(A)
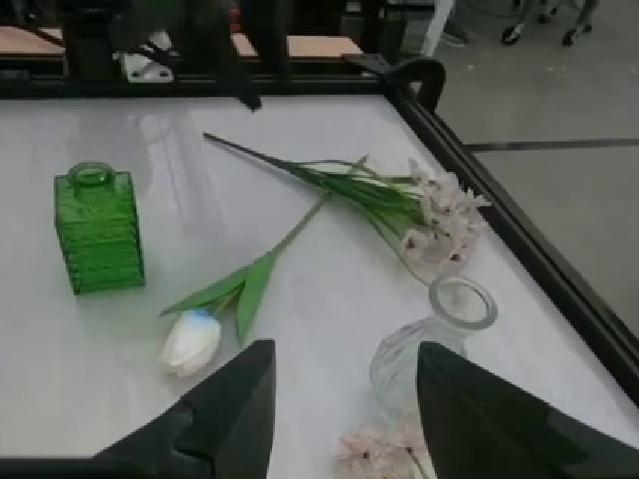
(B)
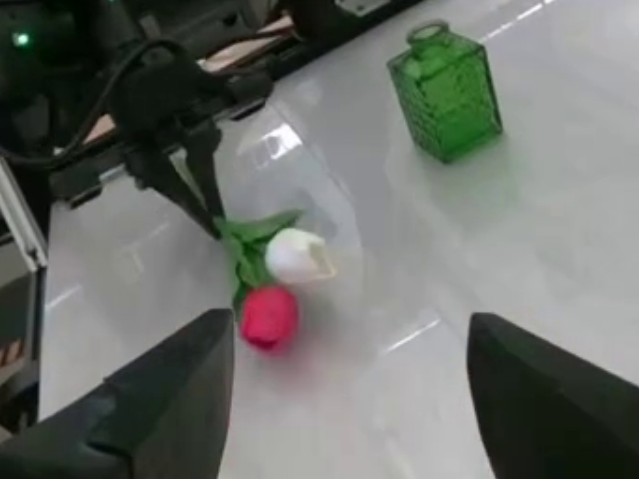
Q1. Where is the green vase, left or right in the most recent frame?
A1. Right.

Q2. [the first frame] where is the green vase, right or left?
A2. Left.

